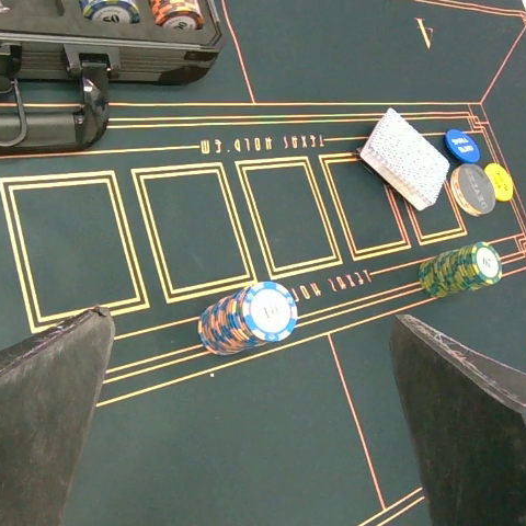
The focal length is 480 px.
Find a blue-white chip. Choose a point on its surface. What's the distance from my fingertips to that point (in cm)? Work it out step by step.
Where the fingertips would meet: pixel (248, 323), depth ≈ 14.9 cm
Blue-white chip: pixel (462, 147), depth ≈ 55.2 cm
Forward = object depth − fingertip depth = 55.2 − 14.9 = 40.3 cm
Right of the fingertips ≈ 23.7 cm
Down from the fingertips ≈ -15.9 cm
Straight-line distance = √(forward² + right² + down²) = √(40.3² + 23.7² + (-15.9)²) = 49.4 cm
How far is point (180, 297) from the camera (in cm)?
35.4
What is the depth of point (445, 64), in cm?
60.0
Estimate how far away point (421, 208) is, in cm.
48.4
